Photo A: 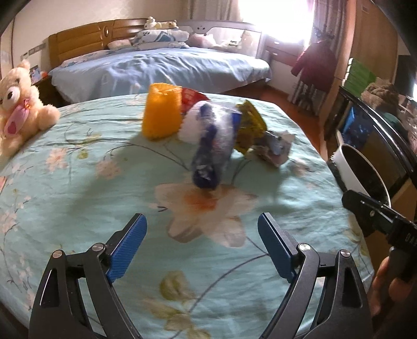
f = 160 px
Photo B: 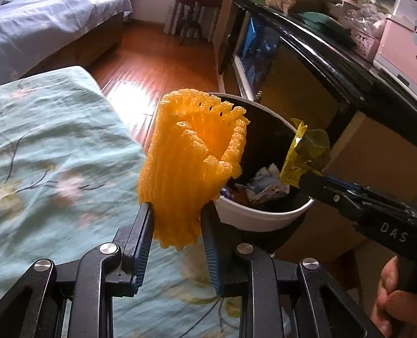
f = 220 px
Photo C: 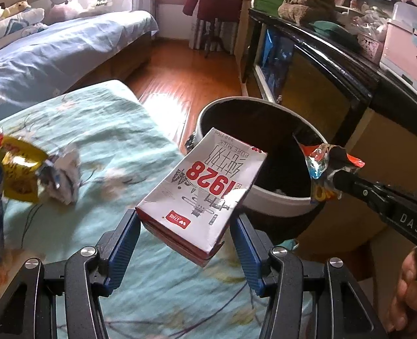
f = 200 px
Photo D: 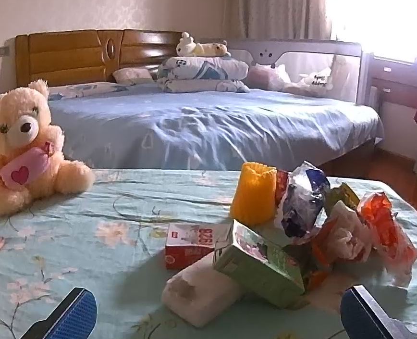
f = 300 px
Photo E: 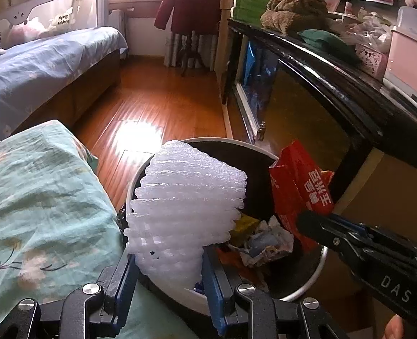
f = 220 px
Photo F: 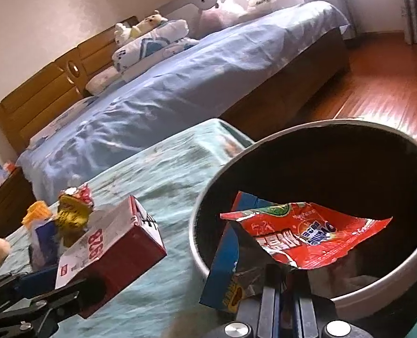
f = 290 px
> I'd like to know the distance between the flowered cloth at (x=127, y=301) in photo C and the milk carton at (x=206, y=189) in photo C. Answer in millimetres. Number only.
114
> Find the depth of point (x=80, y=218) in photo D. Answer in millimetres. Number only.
406
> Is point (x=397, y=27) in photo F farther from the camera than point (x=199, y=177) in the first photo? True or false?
True
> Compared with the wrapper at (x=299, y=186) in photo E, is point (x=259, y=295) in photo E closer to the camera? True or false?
True
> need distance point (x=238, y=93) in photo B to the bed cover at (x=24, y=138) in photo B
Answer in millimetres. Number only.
820
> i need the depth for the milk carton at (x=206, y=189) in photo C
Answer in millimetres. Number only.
119
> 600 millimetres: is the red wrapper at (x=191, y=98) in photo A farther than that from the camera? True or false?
False
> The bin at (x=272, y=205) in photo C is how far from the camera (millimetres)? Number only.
191
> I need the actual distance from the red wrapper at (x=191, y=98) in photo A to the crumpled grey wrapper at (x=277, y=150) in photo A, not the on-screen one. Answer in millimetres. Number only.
157
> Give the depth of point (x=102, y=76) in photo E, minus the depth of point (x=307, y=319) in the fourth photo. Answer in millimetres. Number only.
1060
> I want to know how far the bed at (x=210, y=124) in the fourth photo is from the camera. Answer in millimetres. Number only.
790
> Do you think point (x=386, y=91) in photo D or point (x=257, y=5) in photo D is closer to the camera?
point (x=386, y=91) in photo D
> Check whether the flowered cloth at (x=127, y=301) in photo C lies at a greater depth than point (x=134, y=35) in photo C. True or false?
False
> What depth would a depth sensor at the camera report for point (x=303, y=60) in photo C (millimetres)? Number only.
440
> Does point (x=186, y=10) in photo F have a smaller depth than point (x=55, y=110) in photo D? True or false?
False
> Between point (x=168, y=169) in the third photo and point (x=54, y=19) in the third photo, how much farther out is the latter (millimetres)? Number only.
970
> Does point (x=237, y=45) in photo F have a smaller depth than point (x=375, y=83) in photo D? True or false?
True
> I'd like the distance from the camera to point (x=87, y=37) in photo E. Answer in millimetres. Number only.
1020
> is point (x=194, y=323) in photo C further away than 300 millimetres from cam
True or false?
False
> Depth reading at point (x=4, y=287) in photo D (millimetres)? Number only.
252
